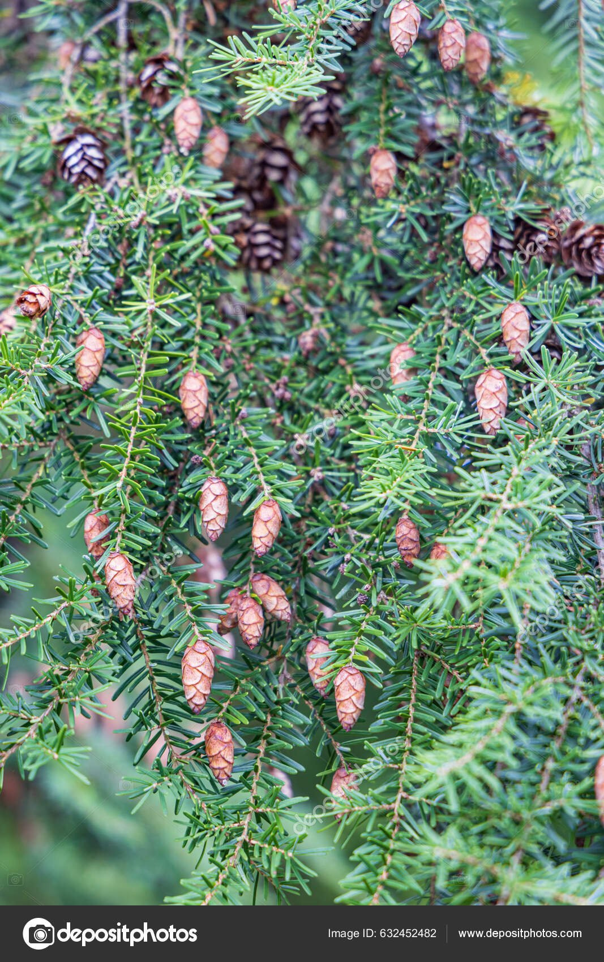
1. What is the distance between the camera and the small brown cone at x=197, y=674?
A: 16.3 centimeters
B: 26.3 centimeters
B
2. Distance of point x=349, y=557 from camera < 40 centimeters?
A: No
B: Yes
B
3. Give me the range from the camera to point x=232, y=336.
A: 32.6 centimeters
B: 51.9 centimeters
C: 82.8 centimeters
A
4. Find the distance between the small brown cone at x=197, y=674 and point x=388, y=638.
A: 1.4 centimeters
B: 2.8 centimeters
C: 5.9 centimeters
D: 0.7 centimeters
C
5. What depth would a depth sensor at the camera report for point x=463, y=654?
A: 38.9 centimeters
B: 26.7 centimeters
B
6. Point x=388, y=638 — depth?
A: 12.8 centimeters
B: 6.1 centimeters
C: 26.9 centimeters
C
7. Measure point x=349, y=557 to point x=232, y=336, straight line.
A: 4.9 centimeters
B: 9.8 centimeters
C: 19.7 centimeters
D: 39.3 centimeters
B
